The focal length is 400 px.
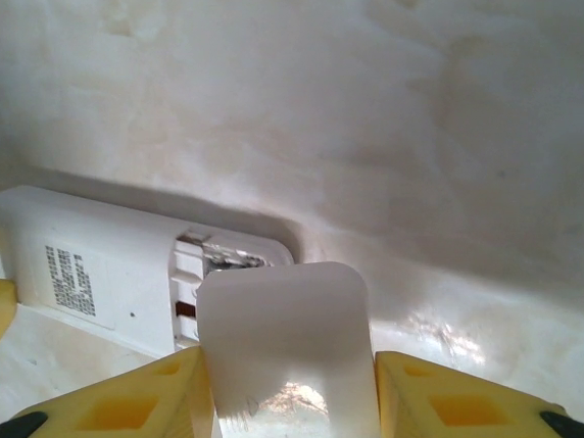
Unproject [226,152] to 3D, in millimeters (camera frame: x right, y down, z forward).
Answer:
(-21, -21, 126)

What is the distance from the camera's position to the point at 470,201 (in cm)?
10.4

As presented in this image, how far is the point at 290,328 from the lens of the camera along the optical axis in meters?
0.086

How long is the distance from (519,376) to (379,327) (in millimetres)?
41

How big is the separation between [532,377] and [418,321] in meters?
0.034

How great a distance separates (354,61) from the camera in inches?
4.08

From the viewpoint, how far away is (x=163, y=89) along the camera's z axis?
0.127 meters

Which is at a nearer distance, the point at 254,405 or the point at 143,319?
the point at 254,405

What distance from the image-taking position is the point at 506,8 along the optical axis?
0.289 ft

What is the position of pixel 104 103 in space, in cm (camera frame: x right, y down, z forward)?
(-6.5, -4.0, 13.8)

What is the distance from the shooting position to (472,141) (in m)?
0.099

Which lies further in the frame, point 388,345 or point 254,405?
point 388,345

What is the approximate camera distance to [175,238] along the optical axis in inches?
4.98

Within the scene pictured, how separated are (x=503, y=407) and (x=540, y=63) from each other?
73mm

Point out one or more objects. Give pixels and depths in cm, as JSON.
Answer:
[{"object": "white rounded plastic battery cover", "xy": [283, 317], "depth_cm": 8.6}]

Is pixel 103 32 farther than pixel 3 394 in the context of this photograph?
No

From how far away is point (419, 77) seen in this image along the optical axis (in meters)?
0.099

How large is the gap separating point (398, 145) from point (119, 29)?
95 mm
